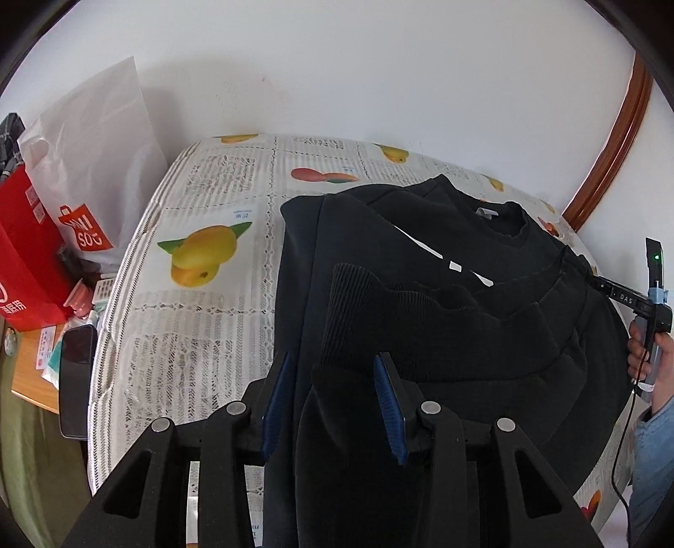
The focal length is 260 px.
Input: How far does the black sweatshirt seen at column 442, row 270 lie from the point of view of this shot? In meters, please. Just the number.
Output: 0.201
Input: Need depth of the bed seen at column 202, row 321 from the camera. In meters, please. Just the number.
Output: 0.158
Input: How far into the scene is the surface at column 216, row 120, counting from the camera? In meters, please. Just the number.
Output: 0.305
Input: From the camera, how far is the surface at column 313, row 227? In meters, please. Just the number.
Output: 0.181
Input: the depth at the surface at column 344, row 455? In meters, please. Just the number.
Output: 0.103
Input: which one closer to camera, the surface at column 293, row 471 or the surface at column 266, row 400?
Output: surface at column 266, row 400
